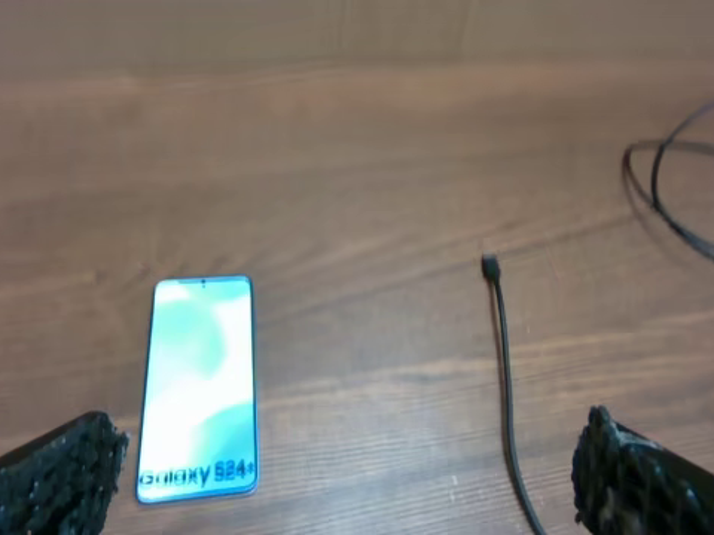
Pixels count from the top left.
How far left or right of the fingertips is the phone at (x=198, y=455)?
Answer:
Around 9.9 centimetres left.
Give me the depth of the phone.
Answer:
I'd say 30.7 centimetres.
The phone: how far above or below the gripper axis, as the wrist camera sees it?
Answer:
Estimate: 17.0 centimetres down.
